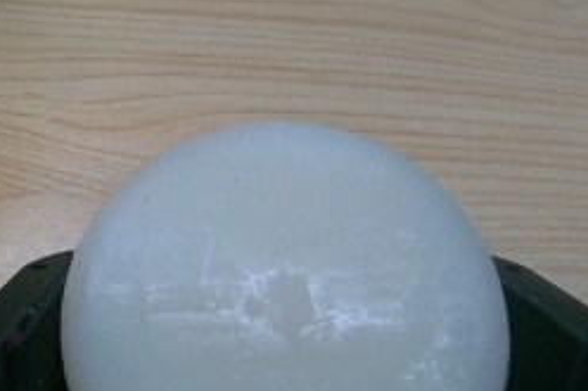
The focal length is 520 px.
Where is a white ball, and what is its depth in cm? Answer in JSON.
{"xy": [285, 321], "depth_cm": 6.2}
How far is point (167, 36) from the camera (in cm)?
14.8
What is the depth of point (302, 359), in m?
0.060
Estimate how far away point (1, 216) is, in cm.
12.0
